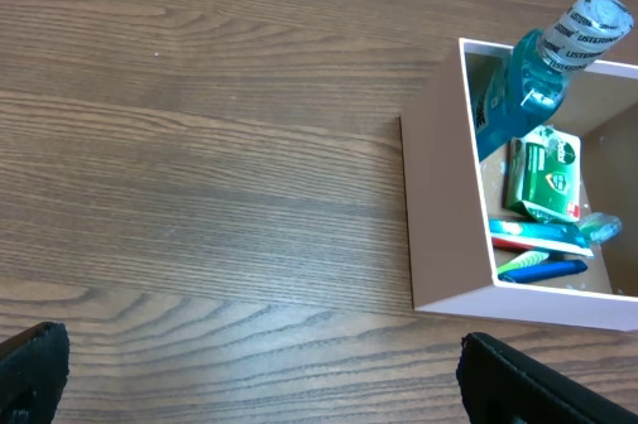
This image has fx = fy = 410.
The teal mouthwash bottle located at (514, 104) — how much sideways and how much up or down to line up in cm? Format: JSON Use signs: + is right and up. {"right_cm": 16.0, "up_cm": 1.5}
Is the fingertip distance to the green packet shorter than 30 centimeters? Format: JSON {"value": false}
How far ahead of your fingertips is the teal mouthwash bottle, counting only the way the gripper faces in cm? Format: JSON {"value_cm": 18.7}
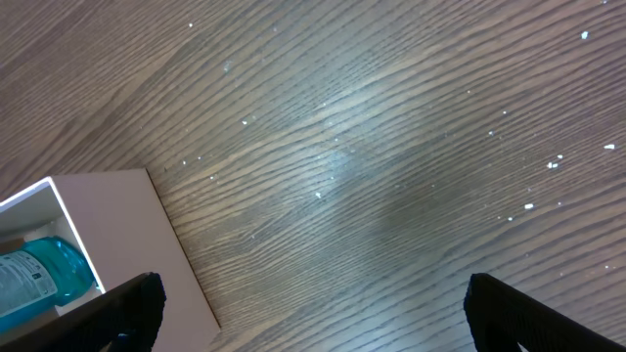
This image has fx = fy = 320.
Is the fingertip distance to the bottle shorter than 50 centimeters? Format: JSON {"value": true}
